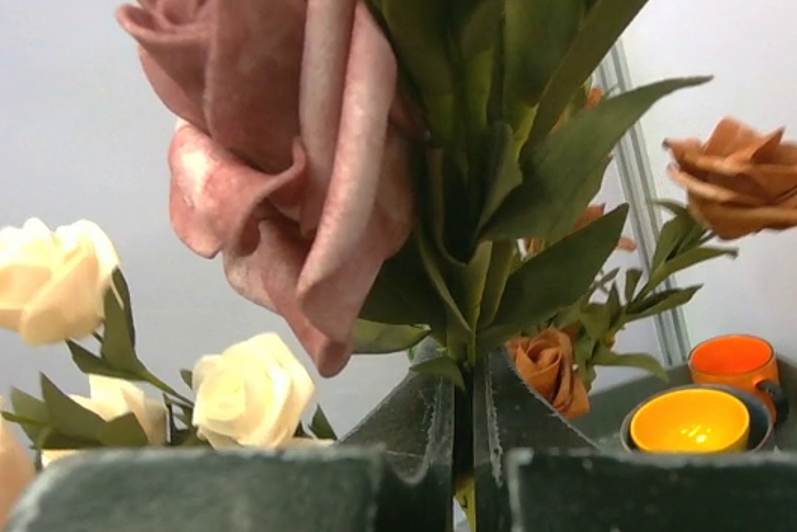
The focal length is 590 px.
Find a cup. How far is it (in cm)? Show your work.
Location: (737, 361)
Opposite edges: (698, 346), (783, 388)
Span in pixels = √((783 − 698)² + (388 − 346)²) = 95 px
Actual span ≈ 10.6 cm
Depth = focal length × actual span ÷ span in pixels = 590 × 10.6 ÷ 95 = 65.8 cm
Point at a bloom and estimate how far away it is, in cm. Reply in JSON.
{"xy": [52, 272], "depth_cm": 18.1}
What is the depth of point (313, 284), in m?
0.081
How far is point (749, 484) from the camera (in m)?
0.033
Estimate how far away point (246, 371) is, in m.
0.226
